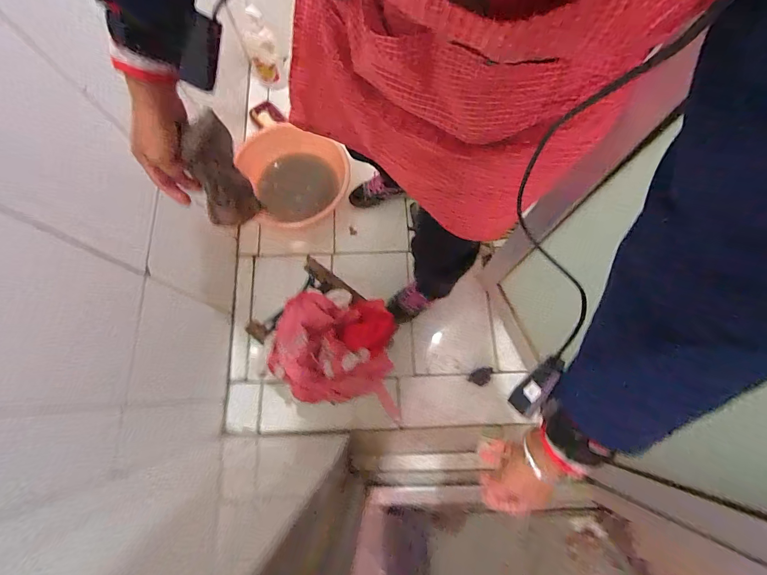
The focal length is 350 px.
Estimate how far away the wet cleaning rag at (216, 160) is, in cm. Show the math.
Edge pixels: (193, 119), (242, 224)
Real size: about 16.2 cm
Size in pixels = sqrt((242 - 193)^2 + (224 - 119)^2) = 116 px
Depth = focal length * real size / size in pixels = 350 * 16.2 / 116 = 48.9 cm
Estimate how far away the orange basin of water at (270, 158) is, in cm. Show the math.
Edge pixels: (236, 164), (350, 164)
Real size: about 37.5 cm
Size in pixels = 350 - 236 = 114 px
Depth = focal length * real size / size in pixels = 350 * 37.5 / 114 = 115.1 cm
